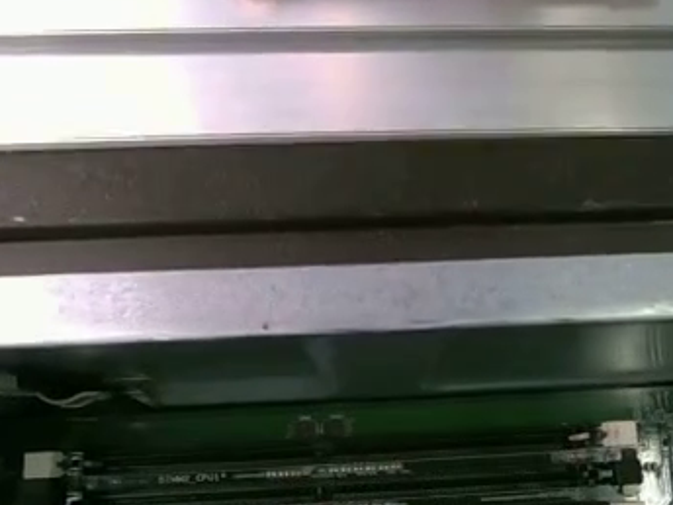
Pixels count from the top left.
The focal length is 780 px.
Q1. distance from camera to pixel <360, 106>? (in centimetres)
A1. 26.3

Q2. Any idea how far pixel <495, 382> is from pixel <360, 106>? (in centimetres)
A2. 10.7

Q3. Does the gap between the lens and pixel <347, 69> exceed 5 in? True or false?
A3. True.

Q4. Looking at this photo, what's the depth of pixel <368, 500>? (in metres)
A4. 0.206

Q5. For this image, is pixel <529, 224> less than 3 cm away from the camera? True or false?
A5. False.

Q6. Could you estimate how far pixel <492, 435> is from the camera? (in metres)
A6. 0.210

